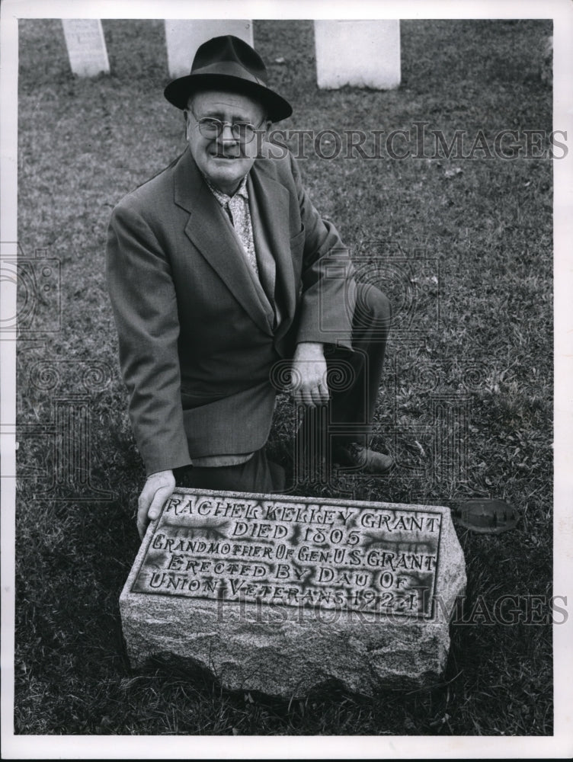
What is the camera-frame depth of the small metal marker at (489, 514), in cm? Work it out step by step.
Edge pixels: (453, 514), (518, 518)
Physical size parallel to the image plane ~ 27.5 cm
Size in pixels = sqrt((518 - 453)**2 + (518 - 514)**2) = 65 px
Focal length ~ 740 px
Depth = focal length * physical size / size in pixels = 740 * 27.5 / 65 = 313.1 cm
